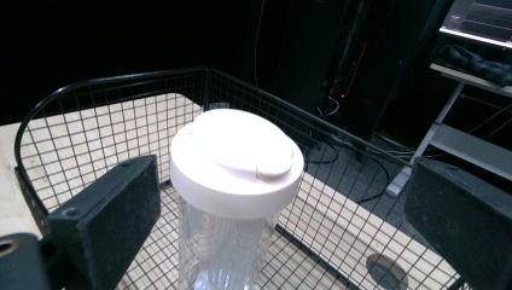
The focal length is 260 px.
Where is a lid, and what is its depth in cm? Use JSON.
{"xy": [237, 160], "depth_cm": 14.1}
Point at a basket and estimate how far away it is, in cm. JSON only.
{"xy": [345, 245], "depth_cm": 33.7}
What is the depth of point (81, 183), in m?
0.349
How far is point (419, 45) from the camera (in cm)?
131.2
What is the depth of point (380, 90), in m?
1.452
